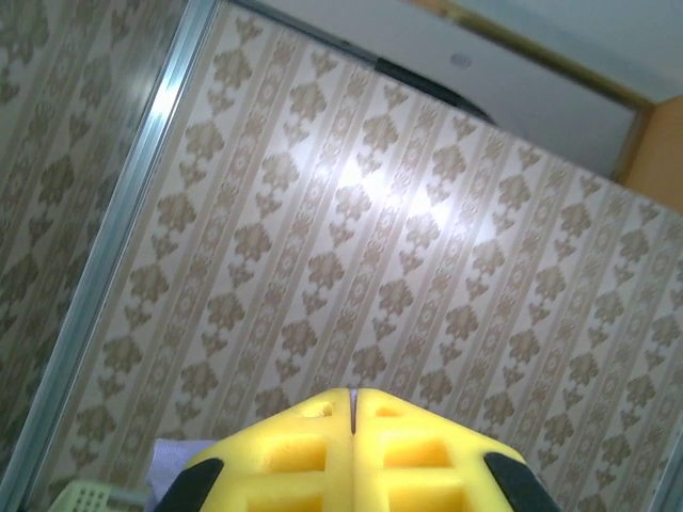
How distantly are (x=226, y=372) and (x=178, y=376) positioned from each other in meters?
0.085

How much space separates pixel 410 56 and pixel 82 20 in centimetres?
253.9

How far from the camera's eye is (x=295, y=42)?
2.374 ft

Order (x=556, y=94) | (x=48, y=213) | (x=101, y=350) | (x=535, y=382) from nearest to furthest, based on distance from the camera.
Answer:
(x=48, y=213) → (x=101, y=350) → (x=535, y=382) → (x=556, y=94)

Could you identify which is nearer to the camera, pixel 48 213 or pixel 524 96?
pixel 48 213

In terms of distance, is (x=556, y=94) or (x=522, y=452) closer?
(x=522, y=452)

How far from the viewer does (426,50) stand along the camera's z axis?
266.7 cm

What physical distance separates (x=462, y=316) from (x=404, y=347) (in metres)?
0.126

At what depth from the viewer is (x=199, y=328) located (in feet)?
2.442

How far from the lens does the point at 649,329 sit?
84.8cm

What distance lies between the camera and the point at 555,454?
0.844m

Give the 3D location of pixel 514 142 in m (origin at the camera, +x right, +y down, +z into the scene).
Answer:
(0.323, -0.217, 0.786)

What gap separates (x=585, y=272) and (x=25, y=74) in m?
0.921

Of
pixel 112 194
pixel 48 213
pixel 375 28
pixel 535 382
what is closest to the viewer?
pixel 48 213

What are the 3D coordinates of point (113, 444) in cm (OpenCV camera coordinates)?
(-41.6, 33.7, 73.8)

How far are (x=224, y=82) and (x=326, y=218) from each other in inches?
11.50

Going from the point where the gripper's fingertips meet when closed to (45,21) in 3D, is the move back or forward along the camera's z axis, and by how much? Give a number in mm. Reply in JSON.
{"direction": "forward", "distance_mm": 311}

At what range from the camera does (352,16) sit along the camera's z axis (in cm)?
258.5

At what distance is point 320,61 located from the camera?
73.2cm

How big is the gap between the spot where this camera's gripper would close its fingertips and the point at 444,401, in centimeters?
78.1

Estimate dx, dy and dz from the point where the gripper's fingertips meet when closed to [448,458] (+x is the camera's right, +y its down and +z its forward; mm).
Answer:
(14, -3, -29)

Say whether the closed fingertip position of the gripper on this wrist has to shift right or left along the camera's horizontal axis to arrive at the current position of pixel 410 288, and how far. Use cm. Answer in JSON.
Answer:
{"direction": "right", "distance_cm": 12.1}

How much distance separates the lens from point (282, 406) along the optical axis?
77.2 cm

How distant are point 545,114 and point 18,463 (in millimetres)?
3160

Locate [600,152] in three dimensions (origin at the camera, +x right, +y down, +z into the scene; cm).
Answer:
(179.9, -73.9, 290.4)

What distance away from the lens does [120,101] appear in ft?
1.958

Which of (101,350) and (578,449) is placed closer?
(101,350)
